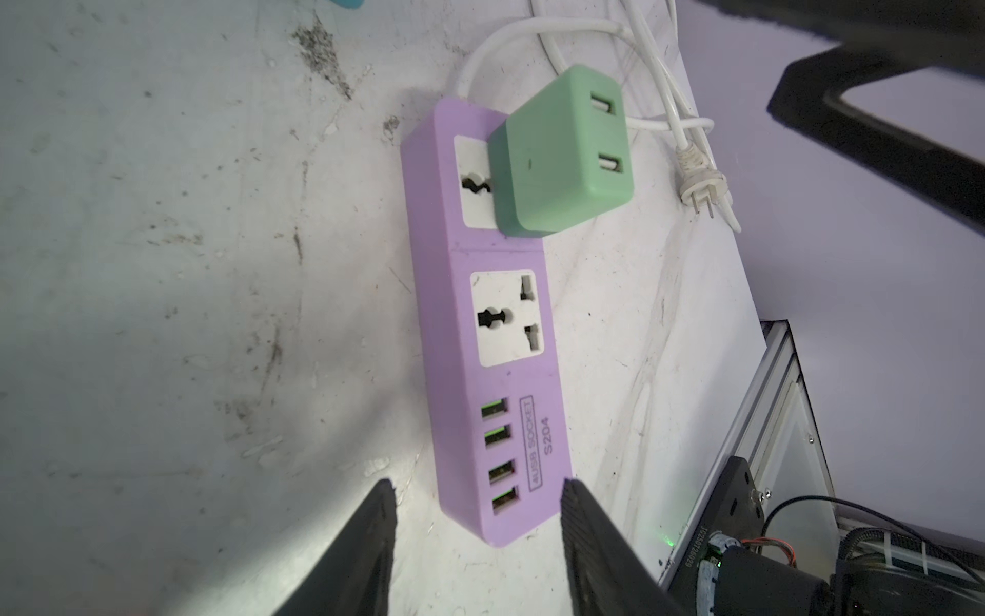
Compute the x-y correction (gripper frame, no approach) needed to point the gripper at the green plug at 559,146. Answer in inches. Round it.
You'd move 1 inch to the right and 3 inches up.

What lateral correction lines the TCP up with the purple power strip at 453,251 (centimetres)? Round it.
Maybe 1 centimetre to the left.

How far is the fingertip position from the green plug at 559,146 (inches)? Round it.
4 inches from the fingertips.

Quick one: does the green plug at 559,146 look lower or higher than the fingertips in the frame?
In the frame, the green plug at 559,146 appears higher than the fingertips.

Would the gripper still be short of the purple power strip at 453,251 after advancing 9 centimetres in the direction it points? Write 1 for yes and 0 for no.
0

